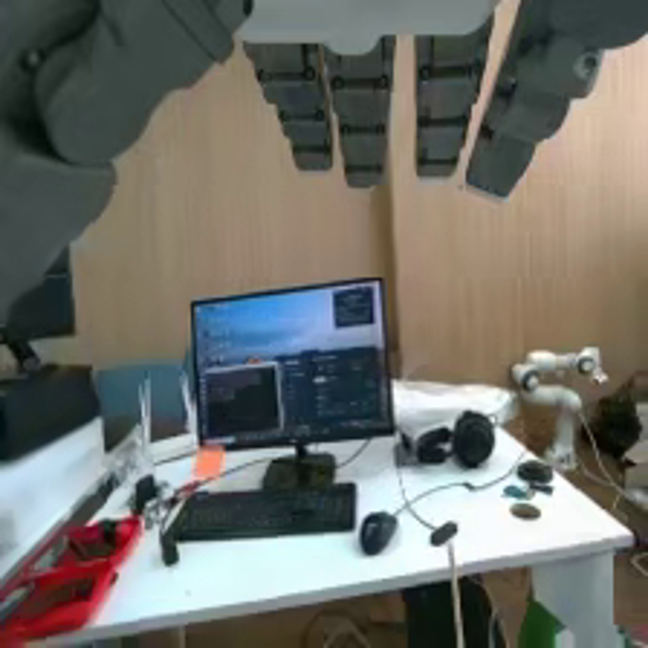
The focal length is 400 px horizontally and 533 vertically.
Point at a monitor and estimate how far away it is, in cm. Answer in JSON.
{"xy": [293, 363], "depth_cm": 108.7}
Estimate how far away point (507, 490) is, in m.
0.915
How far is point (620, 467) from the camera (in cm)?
258.6
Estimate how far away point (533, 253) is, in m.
2.678
